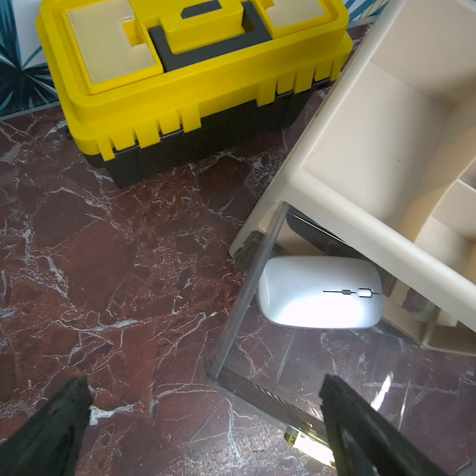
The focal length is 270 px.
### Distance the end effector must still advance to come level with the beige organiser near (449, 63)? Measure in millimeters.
Roughly 186 millimeters

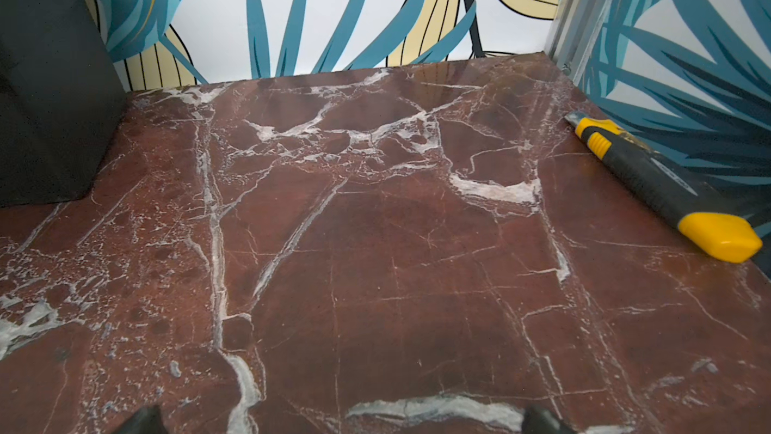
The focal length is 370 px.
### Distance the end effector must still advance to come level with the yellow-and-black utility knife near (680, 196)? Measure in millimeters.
Roughly 153 millimeters

